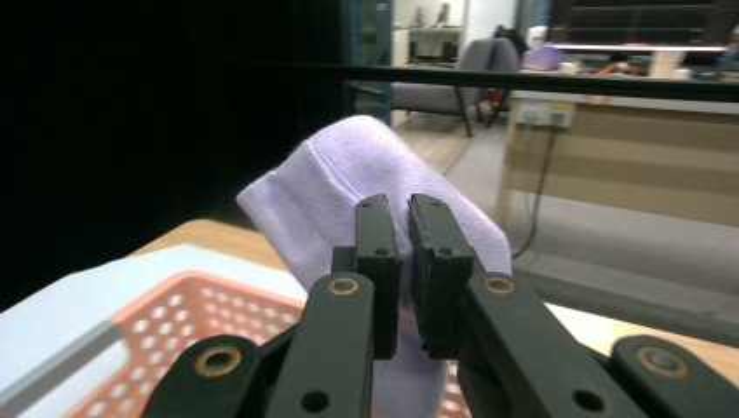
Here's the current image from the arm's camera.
[INFO] shallower of pixel [631, 58] and the basket near [176, 321]: The basket near [176, 321].
[INFO] depth of the lilac sock near [321, 194]: 0.14 m.
[INFO] more remote of pixel [290, 79] and pixel [384, 155]: Pixel [290, 79].
